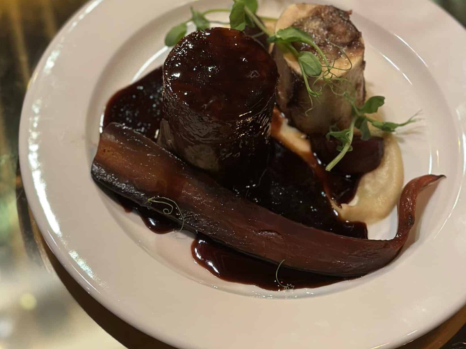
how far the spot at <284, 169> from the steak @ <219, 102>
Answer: About 76 mm.
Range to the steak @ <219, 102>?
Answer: About 574 mm.
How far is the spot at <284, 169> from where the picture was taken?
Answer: About 623 mm.
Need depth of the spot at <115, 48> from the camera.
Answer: About 648 mm.
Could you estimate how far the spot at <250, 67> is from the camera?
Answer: About 584 mm.
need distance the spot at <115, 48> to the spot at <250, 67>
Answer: About 102 mm.
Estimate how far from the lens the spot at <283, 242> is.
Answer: About 569 mm.
